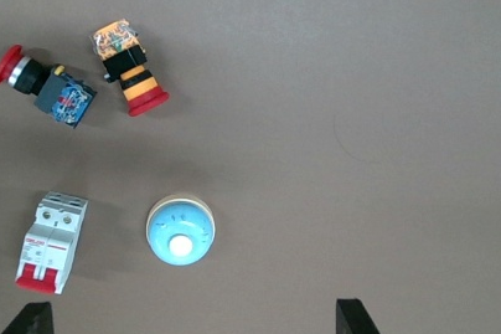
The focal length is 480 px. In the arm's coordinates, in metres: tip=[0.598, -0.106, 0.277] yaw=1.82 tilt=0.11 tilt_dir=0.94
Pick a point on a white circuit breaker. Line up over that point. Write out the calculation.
White circuit breaker: pixel (51, 240)
Spot straight below the gripper: (188, 136)
Gap right in the image ≈ -0.112 m
Gap up in the image ≈ -0.070 m
Image right, in the arm's axes = (cos(yaw), sin(yaw)) = (cos(1.82), sin(1.82)) = (-0.247, 0.969)
Image up, in the arm's axes = (-sin(yaw), cos(yaw)) = (-0.969, -0.247)
Move = gap right × image right + gap up × image up = -0.112 × (-0.247, 0.969) + (-0.070) × (-0.969, -0.247) = (0.095, -0.091) m
Goal = tip + move = (0.598, -0.106) + (0.095, -0.091) = (0.693, -0.197) m
Distance to move = √(0.095² + (-0.091)²) = 0.132 m
Already lined up (within 0.02 m)? 0.132 ≥ 0.02, so no
